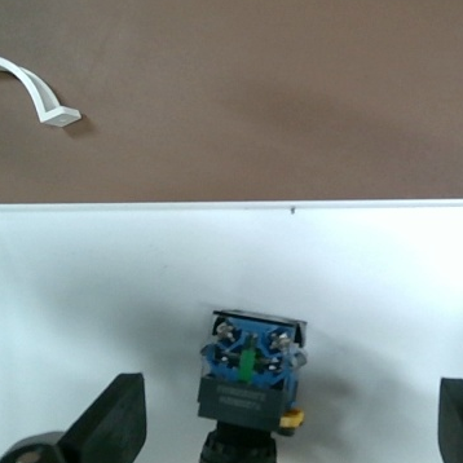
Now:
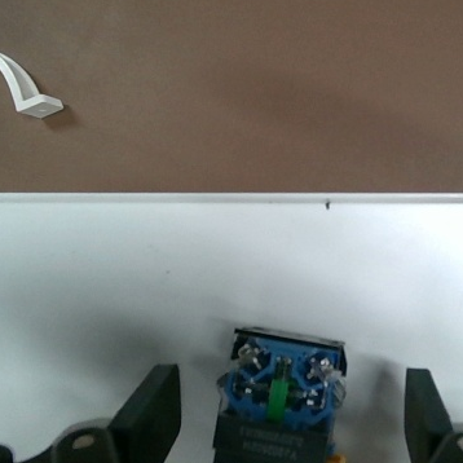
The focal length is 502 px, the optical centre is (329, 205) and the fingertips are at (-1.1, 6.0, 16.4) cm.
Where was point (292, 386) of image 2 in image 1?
[257, 355]
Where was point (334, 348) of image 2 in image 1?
[291, 325]
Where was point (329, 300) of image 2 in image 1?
[294, 288]
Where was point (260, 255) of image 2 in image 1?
[239, 252]
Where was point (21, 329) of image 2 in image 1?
[51, 310]
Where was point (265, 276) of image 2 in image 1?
[243, 268]
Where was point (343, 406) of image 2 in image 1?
[302, 371]
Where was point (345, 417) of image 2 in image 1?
[306, 380]
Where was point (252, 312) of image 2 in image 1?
[233, 297]
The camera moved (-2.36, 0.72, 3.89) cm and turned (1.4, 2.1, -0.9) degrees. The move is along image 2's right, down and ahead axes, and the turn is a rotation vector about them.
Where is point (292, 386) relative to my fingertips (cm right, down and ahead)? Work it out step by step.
Same point in image 1: (257, 355)
Lens distortion: small
Without the rotation = (257, 355) rotated by (-1.4, -2.1, 0.9) degrees = (235, 368)
Parallax in x = 235 - 292 = -57 px
Pixels from centre = 235 - 329 = -94 px
Depth = (focal length * move right - pixels from centre * move ahead) / parallax = (502 * (-2.36) - (-94) * 3.89) / (-57) = (-1184.72 - (-365.66)) / (-57) = -819.06 / (-57) = 14.4 cm
Right of the camera = (x - centre x) * depth / focal length = (292 - 329) * 14.4 / 502 = -1.1 cm
Down from the camera = (y - centre y) * depth / focal length = (386 - 205) * 14.4 / 502 = 5.2 cm
From the fingertips = (right, down, depth) - fingertips = (-1.1, 5.2, 14.4) - (-1.1, 6.0, 16.4) = (0.0, -0.8, -2.0) cm
Would the fingertips close on that exact spot? maybe
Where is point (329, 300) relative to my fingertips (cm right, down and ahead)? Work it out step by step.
Same point in image 1: (294, 288)
Lens distortion: small
Without the rotation = (294, 288) rotated by (-1.4, -2.1, 0.9) degrees = (274, 300)
Parallax in x = 274 - 329 = -55 px
Pixels from centre = 274 - 329 = -55 px
Depth = (focal length * move right - pixels from centre * move ahead) / parallax = (502 * (-2.36) - (-55) * 3.89) / (-55) = (-1184.72 - (-213.95)) / (-55) = -970.77 / (-55) = 17.7 cm
Right of the camera = (x - centre x) * depth / focal length = (329 - 329) * 17.7 / 502 = 0.0 cm
Down from the camera = (y - centre y) * depth / focal length = (300 - 205) * 17.7 / 502 = 3.3 cm
From the fingertips = (right, down, depth) - fingertips = (0.0, 3.3, 17.7) - (-1.1, 6.0, 16.4) = (1.1, -2.7, 1.3) cm
Would the fingertips close on that exact spot? no
